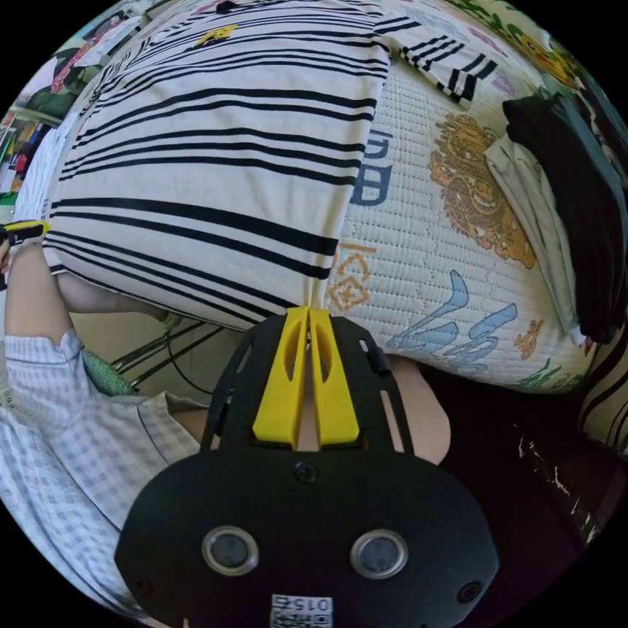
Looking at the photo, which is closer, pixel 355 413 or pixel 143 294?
pixel 355 413

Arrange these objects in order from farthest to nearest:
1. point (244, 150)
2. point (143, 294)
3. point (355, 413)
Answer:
point (143, 294), point (244, 150), point (355, 413)

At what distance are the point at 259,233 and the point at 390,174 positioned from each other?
138 mm

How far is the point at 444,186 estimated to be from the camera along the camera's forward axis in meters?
0.159

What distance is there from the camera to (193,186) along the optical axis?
0.560 ft

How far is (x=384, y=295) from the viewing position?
0.185m

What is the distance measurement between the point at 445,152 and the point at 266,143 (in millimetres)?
188

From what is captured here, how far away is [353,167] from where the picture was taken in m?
0.161

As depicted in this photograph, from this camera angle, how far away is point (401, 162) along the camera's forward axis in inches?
6.20

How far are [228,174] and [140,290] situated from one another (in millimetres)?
205

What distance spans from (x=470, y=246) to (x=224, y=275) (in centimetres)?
25.8

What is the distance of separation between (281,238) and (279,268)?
2.8 centimetres

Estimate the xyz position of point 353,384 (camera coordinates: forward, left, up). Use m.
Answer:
(0.074, -0.015, -0.027)

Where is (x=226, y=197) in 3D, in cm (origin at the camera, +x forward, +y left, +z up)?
(17.3, 8.6, 11.6)

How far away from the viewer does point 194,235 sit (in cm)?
18.3

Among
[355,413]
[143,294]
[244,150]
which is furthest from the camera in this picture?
[143,294]

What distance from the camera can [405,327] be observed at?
0.194 metres

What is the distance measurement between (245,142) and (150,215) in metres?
0.138

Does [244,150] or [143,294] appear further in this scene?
[143,294]

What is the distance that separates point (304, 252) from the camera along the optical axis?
0.180 metres

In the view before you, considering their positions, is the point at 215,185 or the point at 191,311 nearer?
the point at 215,185

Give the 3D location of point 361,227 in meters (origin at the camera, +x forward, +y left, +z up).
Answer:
(0.171, -0.043, 0.077)

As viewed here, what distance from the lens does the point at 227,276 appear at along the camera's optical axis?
0.197 metres
